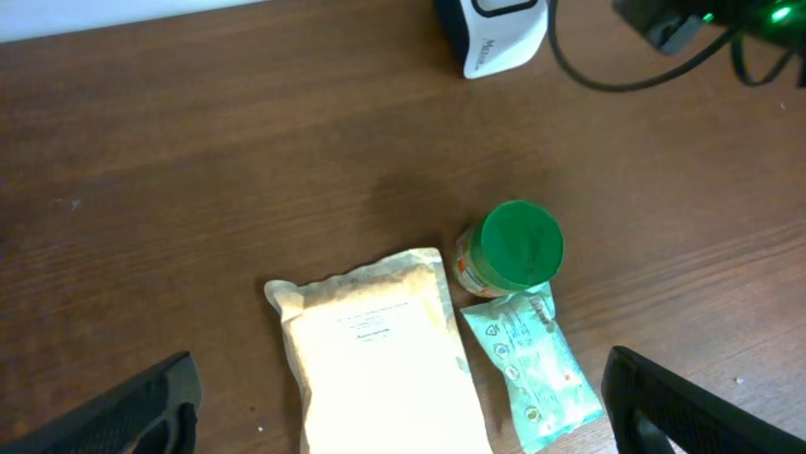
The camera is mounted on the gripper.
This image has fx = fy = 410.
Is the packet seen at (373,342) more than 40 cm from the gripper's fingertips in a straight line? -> nope
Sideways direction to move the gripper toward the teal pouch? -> right
